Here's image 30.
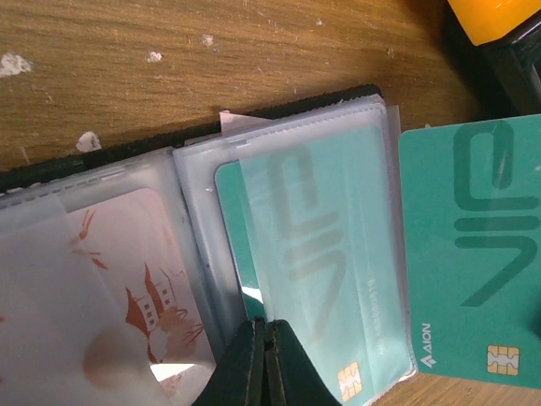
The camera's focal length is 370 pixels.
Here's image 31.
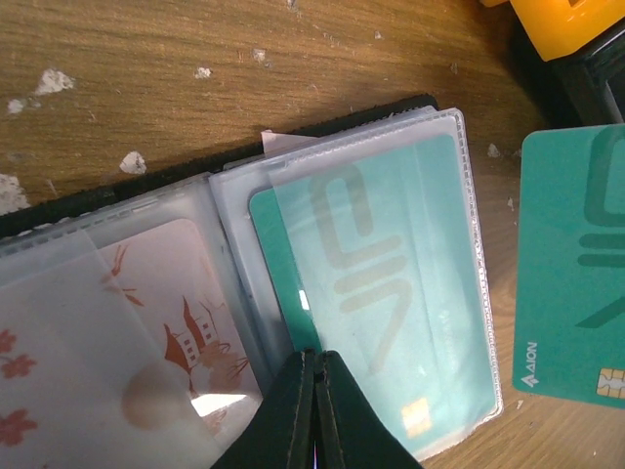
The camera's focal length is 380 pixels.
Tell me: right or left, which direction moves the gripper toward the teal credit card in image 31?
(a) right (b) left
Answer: a
